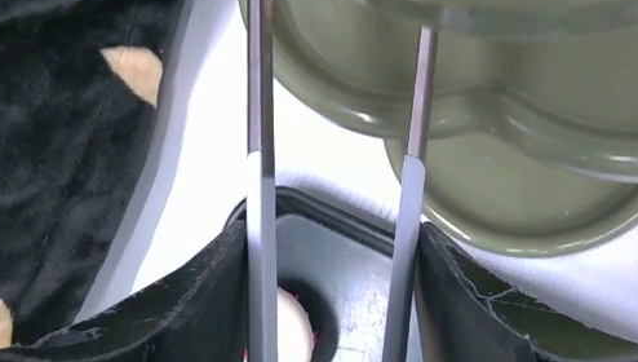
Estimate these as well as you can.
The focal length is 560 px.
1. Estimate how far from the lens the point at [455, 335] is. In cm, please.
The distance between the lens and the point at [455, 335] is 9.5 cm.
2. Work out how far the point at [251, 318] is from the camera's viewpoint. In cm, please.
The point at [251, 318] sits 13.2 cm from the camera.
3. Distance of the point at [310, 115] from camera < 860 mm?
yes
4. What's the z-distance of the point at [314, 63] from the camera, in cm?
The z-distance from the camera to the point at [314, 63] is 21.0 cm.
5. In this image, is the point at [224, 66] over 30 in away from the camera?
no
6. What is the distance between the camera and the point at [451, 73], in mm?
In this image, the depth of the point at [451, 73] is roughly 187 mm.
